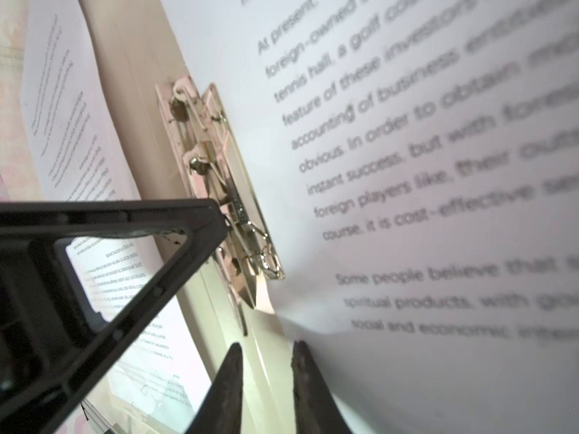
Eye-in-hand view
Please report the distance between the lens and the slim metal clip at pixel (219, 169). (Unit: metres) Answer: 0.092
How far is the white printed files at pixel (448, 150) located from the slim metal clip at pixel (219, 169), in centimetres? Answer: 7.1
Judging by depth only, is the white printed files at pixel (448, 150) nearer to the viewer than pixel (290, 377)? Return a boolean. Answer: true
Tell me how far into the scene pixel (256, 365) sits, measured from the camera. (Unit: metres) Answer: 0.110
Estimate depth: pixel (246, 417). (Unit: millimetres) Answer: 124
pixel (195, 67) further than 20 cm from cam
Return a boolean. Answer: false
